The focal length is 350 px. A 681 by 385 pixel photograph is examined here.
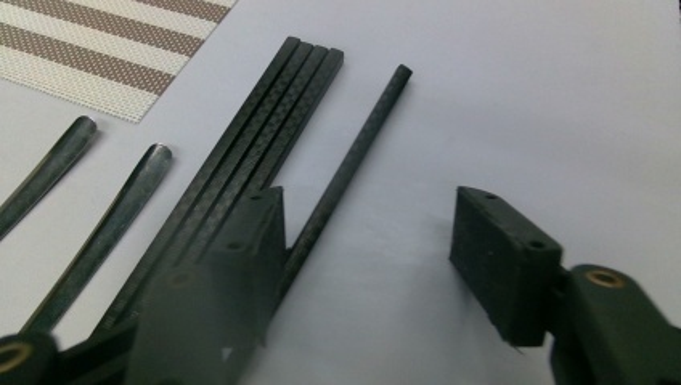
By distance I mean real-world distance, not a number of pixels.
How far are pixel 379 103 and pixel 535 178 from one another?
61mm

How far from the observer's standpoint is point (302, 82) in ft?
0.44

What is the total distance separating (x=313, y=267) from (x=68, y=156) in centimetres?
9.5

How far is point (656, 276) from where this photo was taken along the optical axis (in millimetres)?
105

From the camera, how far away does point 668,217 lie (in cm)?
11.4

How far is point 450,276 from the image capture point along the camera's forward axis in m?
0.10

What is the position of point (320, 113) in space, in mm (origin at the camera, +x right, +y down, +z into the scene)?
(-7, -30, 133)

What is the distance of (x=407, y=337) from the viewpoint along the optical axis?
0.320ft

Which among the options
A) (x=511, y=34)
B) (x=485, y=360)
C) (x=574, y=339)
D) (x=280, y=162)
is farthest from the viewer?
(x=511, y=34)

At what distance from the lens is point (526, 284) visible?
65 mm

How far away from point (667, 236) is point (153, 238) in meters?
0.16

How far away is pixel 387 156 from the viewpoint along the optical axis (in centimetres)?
12.5

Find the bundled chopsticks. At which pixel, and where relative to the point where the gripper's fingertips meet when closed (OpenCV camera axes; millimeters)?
(265, 127), offset (-35, -29, 11)

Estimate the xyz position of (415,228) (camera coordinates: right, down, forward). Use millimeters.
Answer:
(24, 12, 112)

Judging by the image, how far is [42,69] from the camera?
0.14 metres

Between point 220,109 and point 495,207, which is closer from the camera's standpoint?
point 495,207

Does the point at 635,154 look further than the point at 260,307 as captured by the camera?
Yes

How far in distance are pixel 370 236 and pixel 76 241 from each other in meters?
0.09

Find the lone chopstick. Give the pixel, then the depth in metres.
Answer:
(350, 164), 0.120 metres
